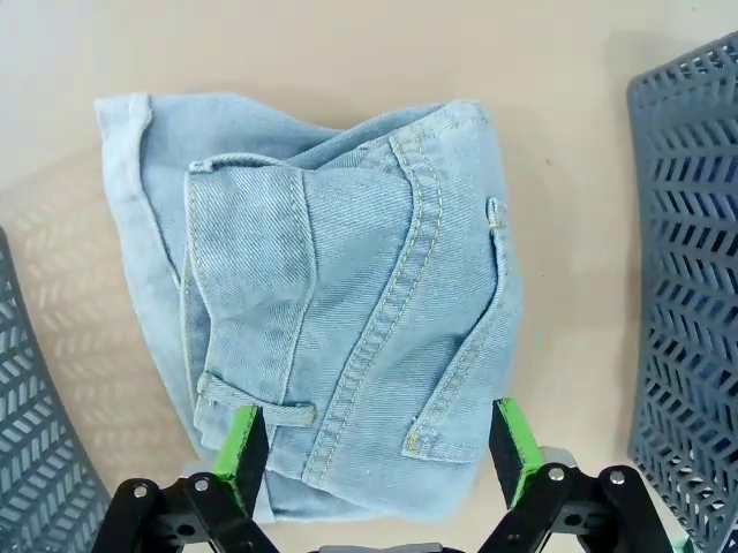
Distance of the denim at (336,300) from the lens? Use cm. Close to 16.5 centimetres.
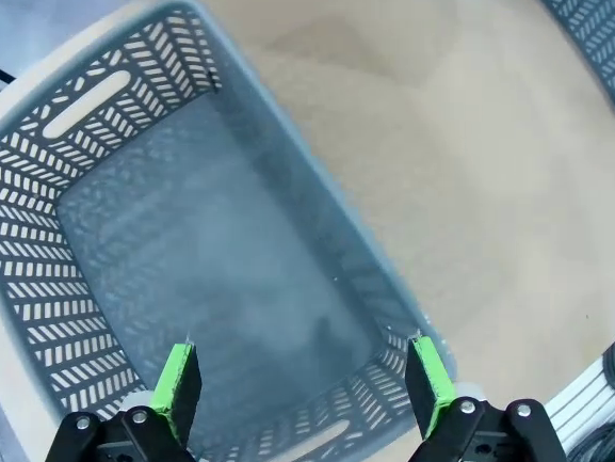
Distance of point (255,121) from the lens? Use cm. Close to 28.5 centimetres.
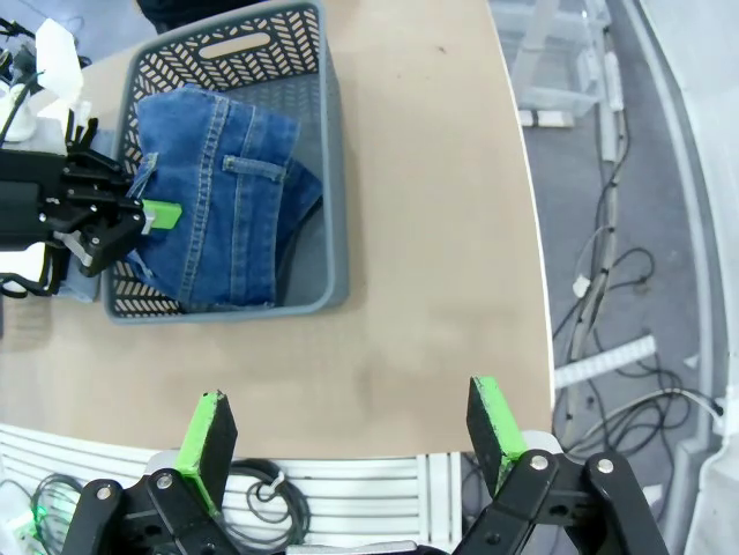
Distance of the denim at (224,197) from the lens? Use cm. Close to 32.9 centimetres.
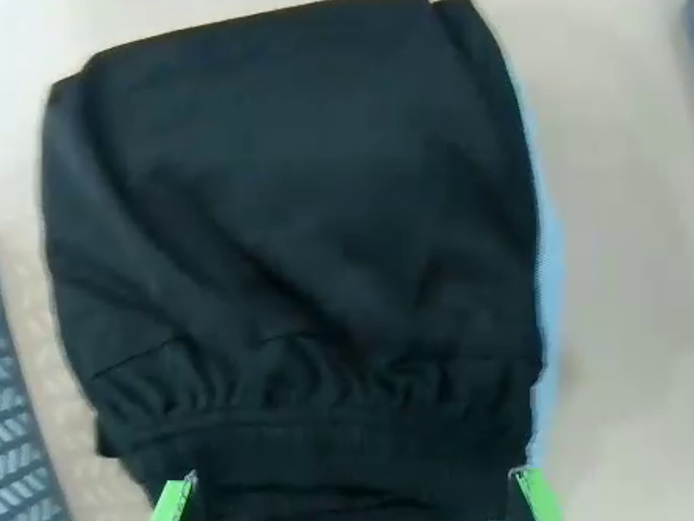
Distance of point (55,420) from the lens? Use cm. Close to 29.3 centimetres.
